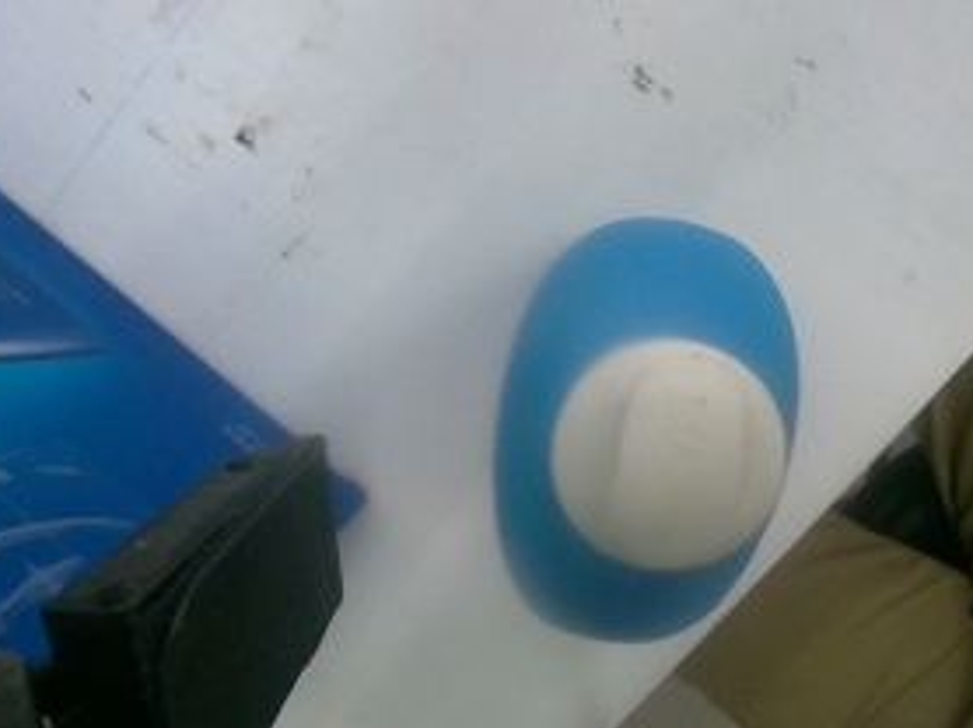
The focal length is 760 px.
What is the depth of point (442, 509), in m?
0.30
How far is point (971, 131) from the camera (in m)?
0.28
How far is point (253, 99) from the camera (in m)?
0.27
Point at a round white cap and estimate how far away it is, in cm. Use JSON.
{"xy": [670, 460], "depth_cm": 9.7}
